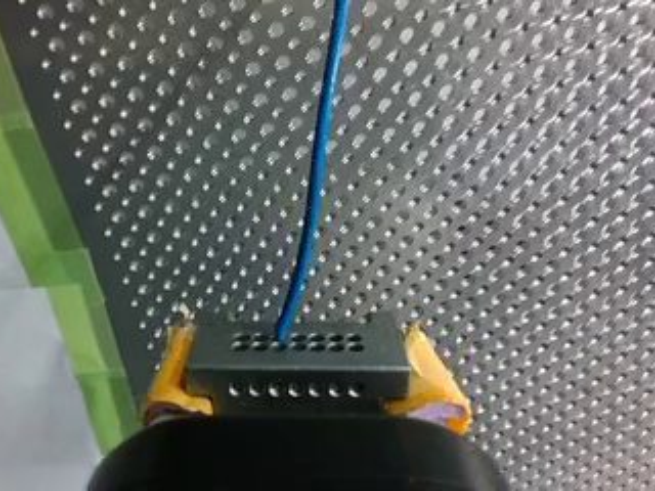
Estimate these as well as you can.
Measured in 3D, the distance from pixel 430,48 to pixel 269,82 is 4.2 inches.
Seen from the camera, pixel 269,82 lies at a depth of 16.1 inches.
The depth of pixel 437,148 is 16.7 inches.
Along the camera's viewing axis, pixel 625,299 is 18.8 inches out.
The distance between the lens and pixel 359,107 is 16.4 inches.
